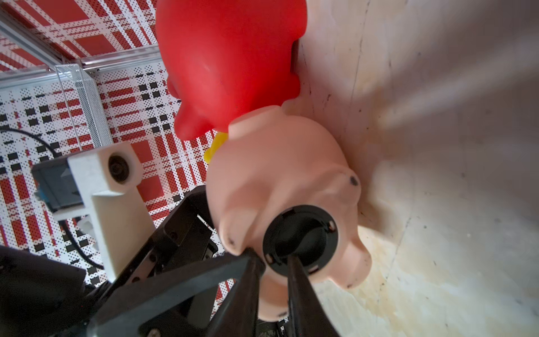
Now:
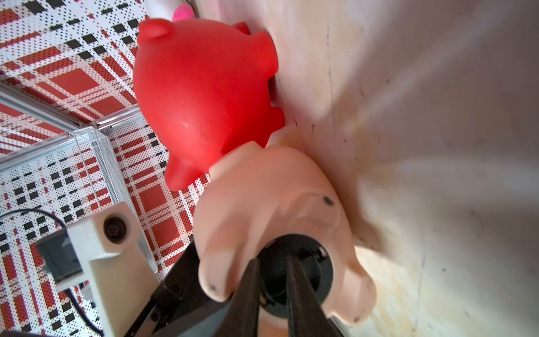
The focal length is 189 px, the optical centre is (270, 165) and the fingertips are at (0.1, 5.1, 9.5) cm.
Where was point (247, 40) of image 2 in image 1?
out of view
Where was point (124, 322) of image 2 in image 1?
[123, 258]
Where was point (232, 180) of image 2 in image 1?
[255, 142]
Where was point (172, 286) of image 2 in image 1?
[171, 232]
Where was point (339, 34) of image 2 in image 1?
[381, 2]
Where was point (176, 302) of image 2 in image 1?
[173, 247]
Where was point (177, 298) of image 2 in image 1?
[175, 244]
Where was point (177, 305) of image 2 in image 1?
[174, 250]
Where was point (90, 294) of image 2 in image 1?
[89, 228]
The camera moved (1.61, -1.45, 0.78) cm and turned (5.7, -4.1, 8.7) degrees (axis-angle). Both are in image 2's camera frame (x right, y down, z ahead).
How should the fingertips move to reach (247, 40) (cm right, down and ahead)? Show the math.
Match in image 1: out of view, so can't triangulate
Depth ≈ 12.4 cm
Right of the camera ≈ -1.6 cm
Down from the camera ≈ -7.7 cm
From the fingertips = (right, down, depth) − fingertips = (-1.6, -7.7, 12.4) − (0.1, 5.1, 9.5) = (-1.7, -12.8, 2.9) cm
Is that point where the fingertips would close? no
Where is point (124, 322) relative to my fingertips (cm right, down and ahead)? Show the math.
Match in image 1: (123, 258)
Lens distortion: small, but non-square pixels can throw off triangulation
Depth ≈ 13.2 cm
Right of the camera ≈ -10.3 cm
Down from the camera ≈ 10.3 cm
From the fingertips = (right, down, depth) − fingertips = (-10.3, 10.3, 13.2) − (0.1, 5.1, 9.5) = (-10.4, 5.2, 3.7) cm
Is that point where the fingertips would close? no
